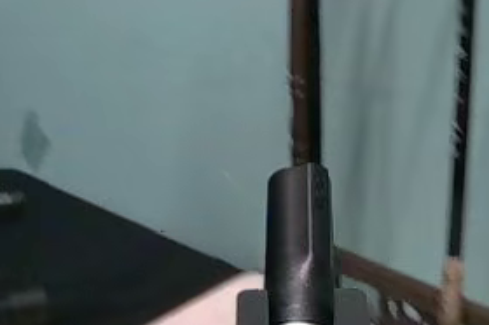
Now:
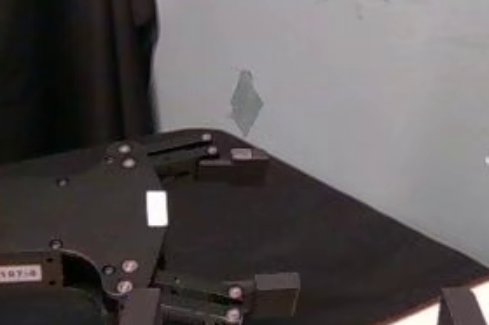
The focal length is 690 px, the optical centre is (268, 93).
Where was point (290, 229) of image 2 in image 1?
[72, 255]
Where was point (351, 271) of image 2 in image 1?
[123, 285]
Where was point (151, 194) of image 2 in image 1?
out of view
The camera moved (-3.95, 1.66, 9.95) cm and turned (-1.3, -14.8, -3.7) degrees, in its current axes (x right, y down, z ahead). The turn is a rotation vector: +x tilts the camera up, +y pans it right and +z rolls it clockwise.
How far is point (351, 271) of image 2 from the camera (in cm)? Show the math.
Match in image 1: (123, 285)
Lens distortion: small
Without the rotation = (123, 285) rotated by (1.3, 14.8, 3.7) degrees = (292, 260)
Parallax in x = 292 - 351 = -59 px
Pixels from centre = 292 - 268 = 24 px
Depth = (focal length * move right - pixels from centre * move ahead) / parallax = (690 * (-3.95) - 24 * 9.95) / (-59) = (-2725.5 - 238.8) / (-59) = -2964.3 / (-59) = 50.2 cm
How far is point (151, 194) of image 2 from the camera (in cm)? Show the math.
Match in image 1: out of view, so can't triangulate
Depth by eye: about 29.8 cm
